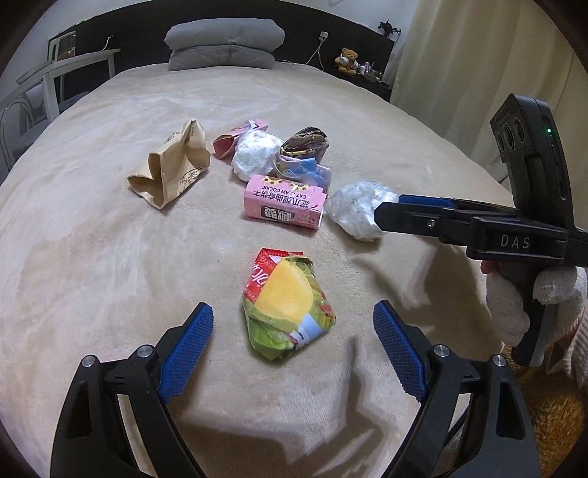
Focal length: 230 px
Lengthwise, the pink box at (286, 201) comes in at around 63 millimeters.
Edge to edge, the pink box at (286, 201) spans 34 millimeters.
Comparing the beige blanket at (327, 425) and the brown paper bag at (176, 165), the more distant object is the brown paper bag.
